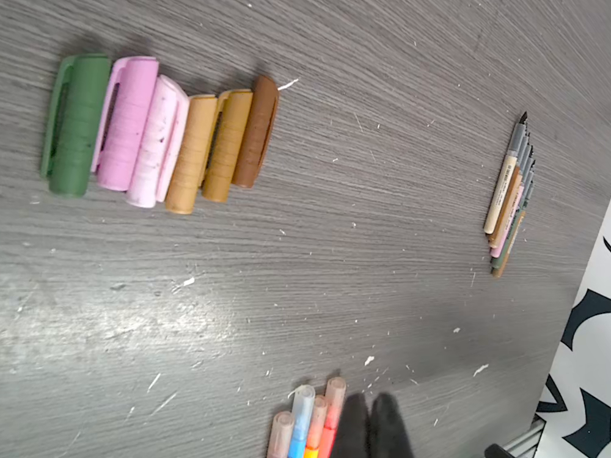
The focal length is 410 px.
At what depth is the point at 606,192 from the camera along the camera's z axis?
0.619 meters

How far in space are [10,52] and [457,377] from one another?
49.2 centimetres

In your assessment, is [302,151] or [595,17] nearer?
[302,151]

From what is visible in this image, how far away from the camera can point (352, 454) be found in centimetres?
7.7

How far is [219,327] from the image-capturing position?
0.268 m

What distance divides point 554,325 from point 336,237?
1.785ft

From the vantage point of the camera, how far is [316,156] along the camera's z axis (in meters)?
0.266

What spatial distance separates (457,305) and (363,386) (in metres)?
0.137

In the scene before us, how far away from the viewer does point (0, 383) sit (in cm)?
21.2

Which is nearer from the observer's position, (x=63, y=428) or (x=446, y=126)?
(x=63, y=428)

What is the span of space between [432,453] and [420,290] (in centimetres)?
23.8

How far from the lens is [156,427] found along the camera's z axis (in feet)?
0.876

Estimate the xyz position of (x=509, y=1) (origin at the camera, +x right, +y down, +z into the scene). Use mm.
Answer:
(181, -189, 327)

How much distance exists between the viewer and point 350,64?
256 millimetres

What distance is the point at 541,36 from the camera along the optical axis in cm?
37.1

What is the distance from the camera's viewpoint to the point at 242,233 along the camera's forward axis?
0.254 metres

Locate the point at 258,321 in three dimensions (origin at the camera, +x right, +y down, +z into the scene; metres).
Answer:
(-0.029, 0.056, 0.284)

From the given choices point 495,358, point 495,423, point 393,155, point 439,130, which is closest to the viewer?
point 393,155

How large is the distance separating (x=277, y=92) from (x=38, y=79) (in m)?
0.104

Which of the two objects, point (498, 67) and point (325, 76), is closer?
point (325, 76)

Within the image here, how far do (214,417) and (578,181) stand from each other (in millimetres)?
540

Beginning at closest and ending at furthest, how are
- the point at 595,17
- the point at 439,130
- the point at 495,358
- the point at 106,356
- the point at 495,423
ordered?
the point at 106,356 < the point at 439,130 < the point at 595,17 < the point at 495,358 < the point at 495,423

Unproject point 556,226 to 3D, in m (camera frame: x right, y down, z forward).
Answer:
(0.352, -0.003, 0.533)
